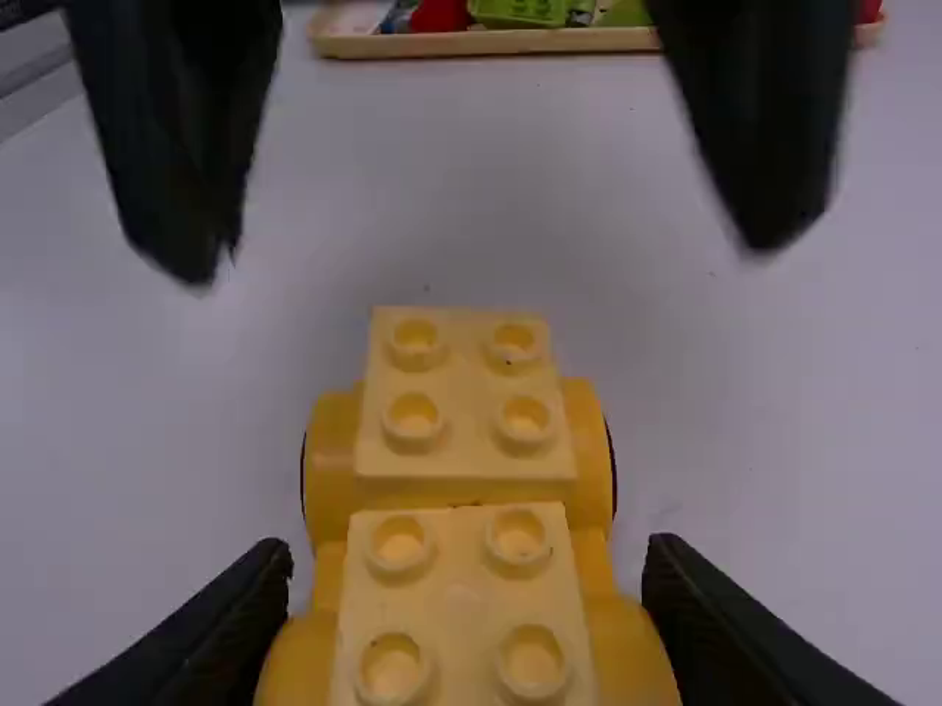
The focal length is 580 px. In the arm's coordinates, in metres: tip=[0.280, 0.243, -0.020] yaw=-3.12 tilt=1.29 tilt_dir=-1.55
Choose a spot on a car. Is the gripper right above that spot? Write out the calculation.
Car: pixel (464, 587)
Where the gripper would land: (477, 571)
Error right in the image: about -0.001 m
Error up in the image: about -0.011 m
Image right, in the arm's axes = (cos(yaw), sin(yaw)) = (cos(-3.12), sin(-3.12)) = (-1.000, -0.022)
Image up, in the arm's axes = (-sin(yaw), cos(yaw)) = (0.022, -1.000)
Move = error right * image right + error up * image up = -0.001 * (-1.000, -0.022) + (-0.011) * (0.022, -1.000) = (0.001, 0.011) m
Goal = tip + move = (0.280, 0.243) + (0.001, 0.011) = (0.281, 0.254) m
Distance to move = sqrt(0.001^2 + 0.011^2) = 0.011 m
Lined up (within 0.02 m)? 0.011 < 0.02, so yes
